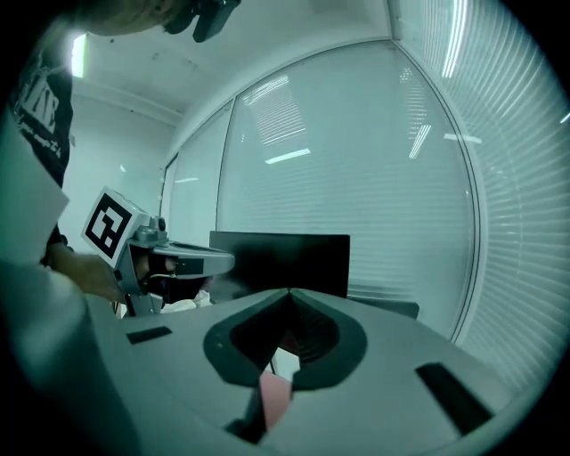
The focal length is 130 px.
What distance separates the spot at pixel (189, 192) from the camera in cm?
115.1 cm
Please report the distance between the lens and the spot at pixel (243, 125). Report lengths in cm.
78.2 cm
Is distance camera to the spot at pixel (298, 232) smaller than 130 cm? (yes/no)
yes
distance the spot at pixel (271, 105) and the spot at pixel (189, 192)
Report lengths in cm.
108.7 cm
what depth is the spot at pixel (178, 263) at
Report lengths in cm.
12.3 cm
